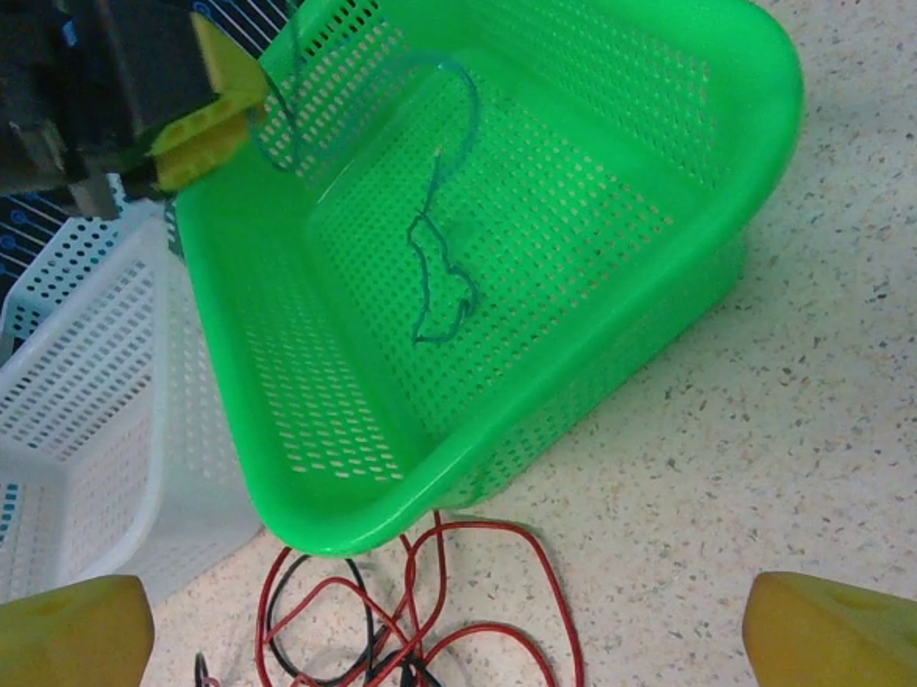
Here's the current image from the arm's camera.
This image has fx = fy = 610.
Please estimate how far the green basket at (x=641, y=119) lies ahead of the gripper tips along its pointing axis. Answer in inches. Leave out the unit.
9.9

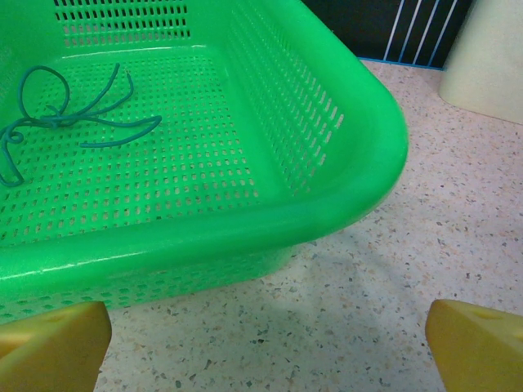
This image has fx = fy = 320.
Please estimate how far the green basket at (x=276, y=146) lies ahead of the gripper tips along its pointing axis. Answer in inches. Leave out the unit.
5.7

